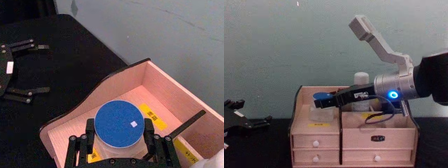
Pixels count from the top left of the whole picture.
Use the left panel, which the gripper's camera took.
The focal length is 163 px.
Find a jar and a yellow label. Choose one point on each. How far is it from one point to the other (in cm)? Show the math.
Jar: pixel (117, 125), depth ≈ 15.3 cm
Yellow label: pixel (153, 115), depth ≈ 24.7 cm
Gap in the image plane ≈ 6.0 cm
Depth gap = 24.7 - 15.3 = 9.4 cm
Distance = sqrt(gap in the image plane^2 + depth gap^2) = sqrt(6.0^2 + 9.4^2) = 11.2 cm
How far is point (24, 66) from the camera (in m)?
0.447
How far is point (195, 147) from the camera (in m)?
0.237
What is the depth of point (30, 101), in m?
0.228
